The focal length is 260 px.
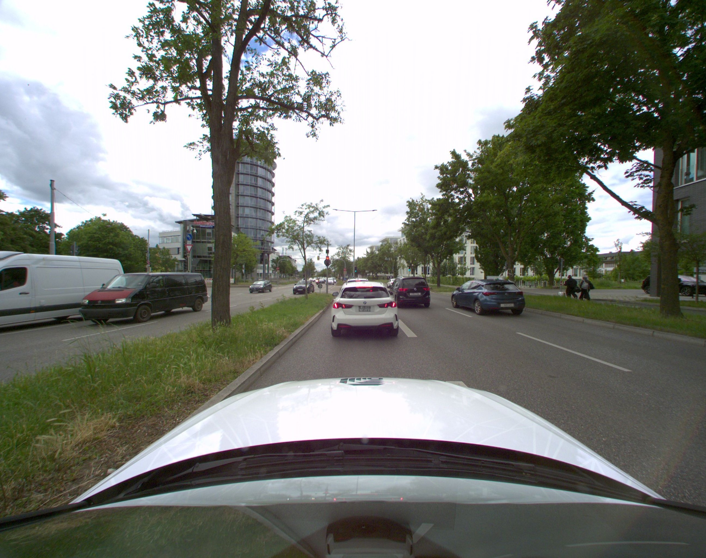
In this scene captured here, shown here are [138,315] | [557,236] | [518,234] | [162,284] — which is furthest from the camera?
[557,236]

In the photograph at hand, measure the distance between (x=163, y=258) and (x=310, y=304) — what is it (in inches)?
1949

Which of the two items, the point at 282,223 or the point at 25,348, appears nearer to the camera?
the point at 25,348

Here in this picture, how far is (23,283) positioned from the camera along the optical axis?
28.7ft

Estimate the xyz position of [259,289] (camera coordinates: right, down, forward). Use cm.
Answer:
(-1170, 141, 3128)

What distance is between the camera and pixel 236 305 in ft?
52.9

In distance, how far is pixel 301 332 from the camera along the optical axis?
23.8ft

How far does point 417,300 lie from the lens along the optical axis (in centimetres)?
1279

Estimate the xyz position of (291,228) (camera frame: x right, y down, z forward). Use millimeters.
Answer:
(-3685, -2676, 14616)

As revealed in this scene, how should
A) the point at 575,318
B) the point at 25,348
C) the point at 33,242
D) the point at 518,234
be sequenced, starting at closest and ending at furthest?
the point at 25,348 → the point at 575,318 → the point at 518,234 → the point at 33,242

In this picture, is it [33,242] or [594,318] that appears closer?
[594,318]

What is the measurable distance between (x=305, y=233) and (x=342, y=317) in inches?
399

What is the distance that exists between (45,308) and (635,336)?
1821cm

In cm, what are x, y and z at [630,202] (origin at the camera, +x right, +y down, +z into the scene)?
(948, -258, 917)

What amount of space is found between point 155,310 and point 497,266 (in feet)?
107

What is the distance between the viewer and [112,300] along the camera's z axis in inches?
389

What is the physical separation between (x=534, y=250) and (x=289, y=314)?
3213 cm

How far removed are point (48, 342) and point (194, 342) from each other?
5.50 m

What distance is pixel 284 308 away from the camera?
36.9 feet

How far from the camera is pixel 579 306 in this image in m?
11.3

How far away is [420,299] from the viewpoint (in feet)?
41.7

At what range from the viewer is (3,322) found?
27.0ft
